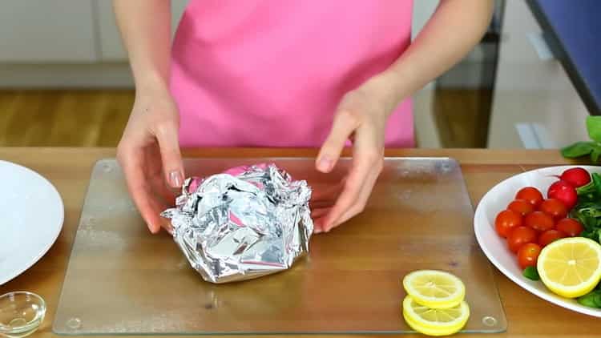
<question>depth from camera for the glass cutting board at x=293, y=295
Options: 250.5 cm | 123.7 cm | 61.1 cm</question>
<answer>123.7 cm</answer>
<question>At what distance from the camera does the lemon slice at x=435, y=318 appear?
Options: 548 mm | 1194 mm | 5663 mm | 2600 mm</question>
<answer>1194 mm</answer>
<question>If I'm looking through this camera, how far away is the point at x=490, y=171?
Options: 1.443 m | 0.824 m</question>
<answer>1.443 m</answer>
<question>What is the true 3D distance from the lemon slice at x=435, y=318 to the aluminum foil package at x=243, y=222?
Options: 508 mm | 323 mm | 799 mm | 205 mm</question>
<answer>205 mm</answer>
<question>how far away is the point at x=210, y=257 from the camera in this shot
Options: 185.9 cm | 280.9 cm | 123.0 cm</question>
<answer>123.0 cm</answer>
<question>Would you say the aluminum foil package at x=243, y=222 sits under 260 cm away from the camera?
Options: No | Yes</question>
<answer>Yes</answer>
